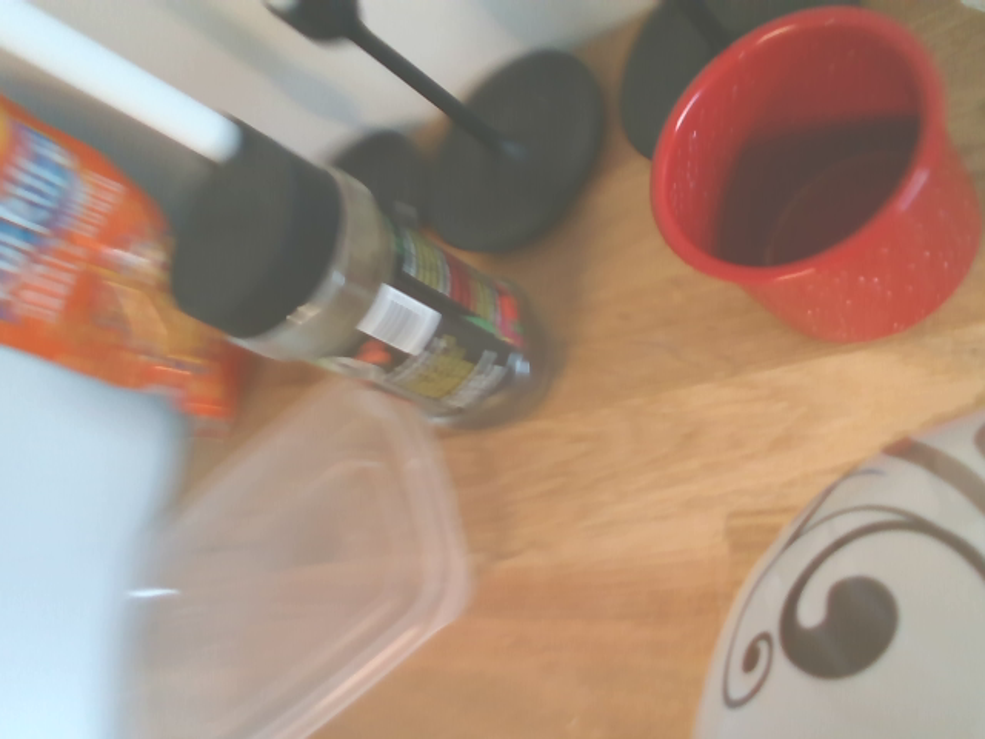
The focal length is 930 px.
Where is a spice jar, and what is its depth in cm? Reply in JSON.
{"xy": [385, 308], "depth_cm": 33.5}
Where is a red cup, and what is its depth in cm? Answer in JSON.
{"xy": [816, 171], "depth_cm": 36.3}
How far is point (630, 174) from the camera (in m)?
0.428
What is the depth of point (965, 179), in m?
0.309
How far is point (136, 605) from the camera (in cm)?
53.1
